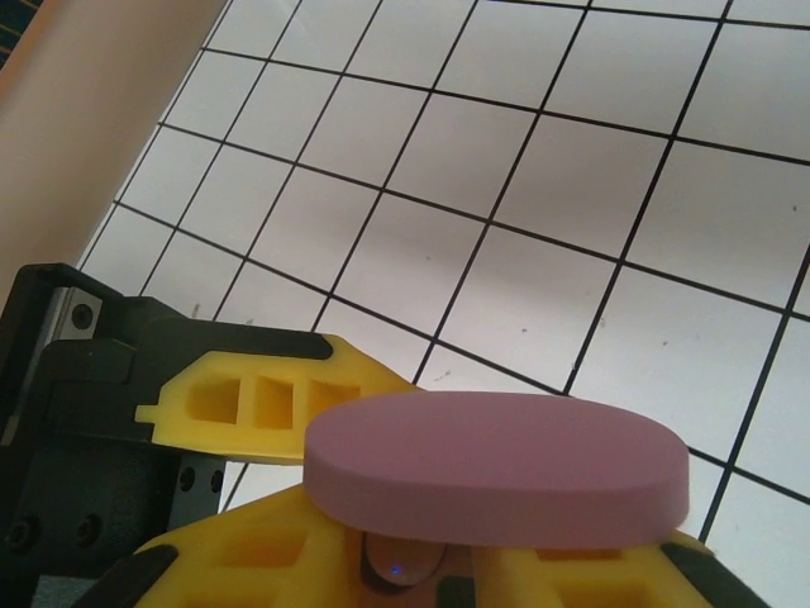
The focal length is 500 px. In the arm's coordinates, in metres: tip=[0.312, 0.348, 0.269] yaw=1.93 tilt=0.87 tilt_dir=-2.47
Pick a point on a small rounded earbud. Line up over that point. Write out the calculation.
Small rounded earbud: at (400, 565)
Going straight down, the gripper lands at: (548, 490)
Gap right in the picture ~ 0.003 m
Gap up in the picture ~ -0.010 m
Picture right, in the arm's axes = (cos(yaw), sin(yaw)) = (cos(1.93), sin(1.93)) = (-0.352, 0.936)
Picture up, in the arm's axes = (-sin(yaw), cos(yaw)) = (-0.936, -0.352)
Move = gap right * picture right + gap up * picture up = 0.003 * (-0.352, 0.936) + (-0.010) * (-0.936, -0.352) = (0.008, 0.006) m
Goal = tip + move = (0.312, 0.348) + (0.008, 0.006) = (0.320, 0.354) m
Length of the move = sqrt(0.008**2 + 0.006**2) = 0.010 m
Already lined up (within 0.02 m)? 0.010 < 0.02, so yes
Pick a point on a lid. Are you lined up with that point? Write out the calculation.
Lid: at (496, 466)
Going straight down, the gripper lands at: (548, 490)
Gap right in the picture ~ 0.019 m, after correcting for the viewing angle (in raw pixels, the point is left of the landing spot)
Gap up in the picture ~ 0.003 m
Picture right, in the arm's axes = (cos(yaw), sin(yaw)) = (cos(1.93), sin(1.93)) = (-0.352, 0.936)
Picture up, in the arm's axes = (-sin(yaw), cos(yaw)) = (-0.936, -0.352)
Move = gap right * picture right + gap up * picture up = 0.019 * (-0.352, 0.936) + 0.003 * (-0.936, -0.352) = (-0.009, 0.017) m
Goal = tip + move = (0.312, 0.348) + (-0.009, 0.017) = (0.303, 0.365) m
Length of the move = sqrt((-0.009)**2 + 0.017**2) = 0.019 m
Lined up (within 0.02 m)? 0.019 < 0.02, so yes
